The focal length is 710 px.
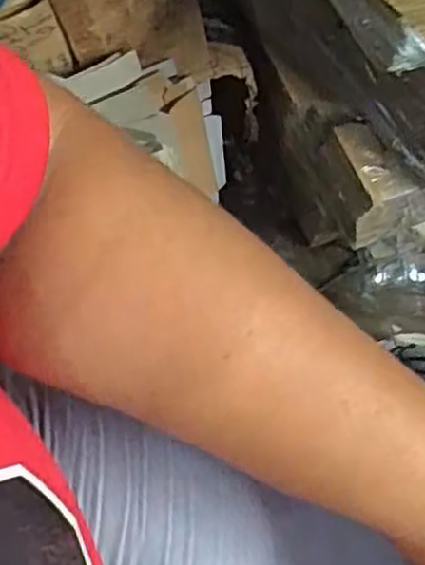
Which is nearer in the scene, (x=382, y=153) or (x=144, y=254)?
(x=144, y=254)

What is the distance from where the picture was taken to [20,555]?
20.5 cm

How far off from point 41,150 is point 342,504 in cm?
14.8

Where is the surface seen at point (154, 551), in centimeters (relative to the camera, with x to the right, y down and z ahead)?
(-2.2, 10.2, 28.5)

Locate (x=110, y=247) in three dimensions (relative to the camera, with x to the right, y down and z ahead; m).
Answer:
(-0.030, -0.011, 0.213)

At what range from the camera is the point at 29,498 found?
223 millimetres

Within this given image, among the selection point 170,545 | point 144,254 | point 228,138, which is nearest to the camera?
point 144,254

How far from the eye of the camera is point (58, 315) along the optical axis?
0.723 ft

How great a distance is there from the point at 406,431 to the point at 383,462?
1.2 centimetres

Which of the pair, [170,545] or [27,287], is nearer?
[27,287]

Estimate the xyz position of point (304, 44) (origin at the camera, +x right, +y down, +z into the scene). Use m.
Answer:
(0.088, -0.229, 0.661)

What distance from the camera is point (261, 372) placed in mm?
222

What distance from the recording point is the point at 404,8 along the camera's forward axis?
1.273 ft

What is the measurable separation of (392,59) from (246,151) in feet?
1.273

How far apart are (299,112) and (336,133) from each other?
41 mm

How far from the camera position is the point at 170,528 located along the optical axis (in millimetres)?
288

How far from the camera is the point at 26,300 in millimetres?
224

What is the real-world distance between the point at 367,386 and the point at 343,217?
473mm

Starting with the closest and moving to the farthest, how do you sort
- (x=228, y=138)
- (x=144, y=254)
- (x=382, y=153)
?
(x=144, y=254) → (x=382, y=153) → (x=228, y=138)

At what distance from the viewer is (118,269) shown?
0.214 meters

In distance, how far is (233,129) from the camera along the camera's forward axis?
746 millimetres

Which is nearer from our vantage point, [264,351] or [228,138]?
[264,351]
